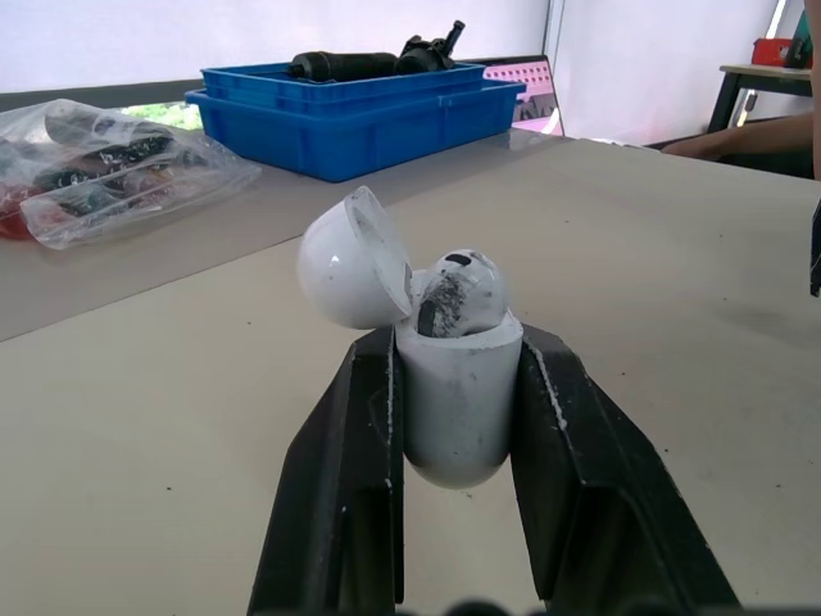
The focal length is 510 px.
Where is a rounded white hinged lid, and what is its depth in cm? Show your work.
Location: (352, 262)
Edge pixels: (320, 216), (392, 323)
Size in the image = √((392 - 320)² + (323 - 216)²) = 129 px
Real size ≈ 1.9 cm
Distance = focal length × real size / size in the image = 510 × 1.9 / 129 = 7.5 cm
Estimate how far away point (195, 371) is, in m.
0.218
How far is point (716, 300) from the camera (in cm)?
28.2
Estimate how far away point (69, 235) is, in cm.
31.1
